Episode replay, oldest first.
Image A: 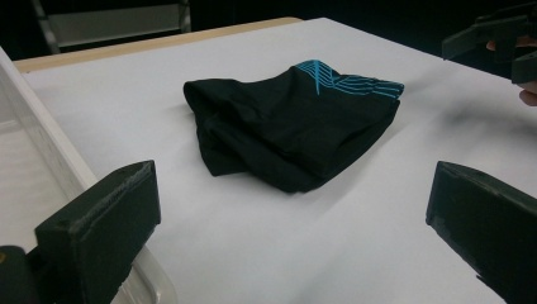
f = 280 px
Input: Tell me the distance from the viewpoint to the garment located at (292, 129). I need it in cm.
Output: Estimated at 22.8cm.
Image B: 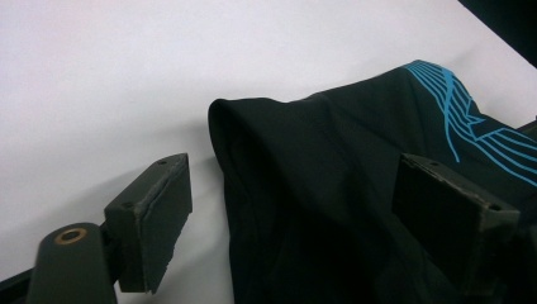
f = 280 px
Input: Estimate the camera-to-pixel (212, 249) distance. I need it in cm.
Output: That's 10.8cm.
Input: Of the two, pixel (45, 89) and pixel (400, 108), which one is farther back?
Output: The more distant is pixel (400, 108).
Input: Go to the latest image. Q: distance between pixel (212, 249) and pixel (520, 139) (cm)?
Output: Roughly 20.3cm.
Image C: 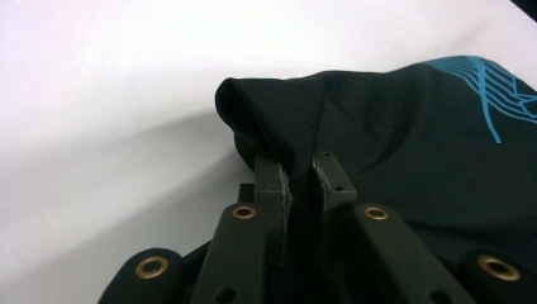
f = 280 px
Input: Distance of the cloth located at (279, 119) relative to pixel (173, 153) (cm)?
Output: Looks like 5.2cm.
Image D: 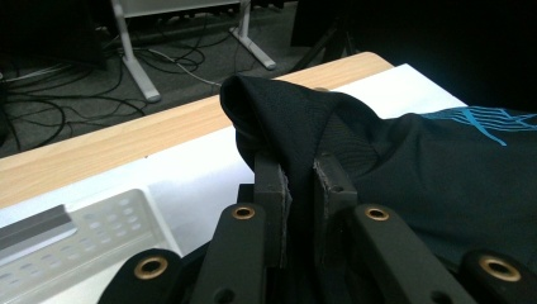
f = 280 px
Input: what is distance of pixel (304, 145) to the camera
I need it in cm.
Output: About 10.1cm from the camera.
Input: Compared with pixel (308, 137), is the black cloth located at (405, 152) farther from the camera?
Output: yes
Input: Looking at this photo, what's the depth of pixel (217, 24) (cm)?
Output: Estimated at 195.4cm.
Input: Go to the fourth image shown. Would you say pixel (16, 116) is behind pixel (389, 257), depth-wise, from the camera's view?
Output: yes
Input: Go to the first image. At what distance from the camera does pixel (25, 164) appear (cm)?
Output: I'd estimate 21.4cm.
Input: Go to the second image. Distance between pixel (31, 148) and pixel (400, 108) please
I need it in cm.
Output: Somewhere around 18.3cm.
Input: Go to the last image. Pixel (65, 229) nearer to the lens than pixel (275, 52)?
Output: yes
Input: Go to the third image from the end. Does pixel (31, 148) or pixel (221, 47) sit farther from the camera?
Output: Probably pixel (221, 47).
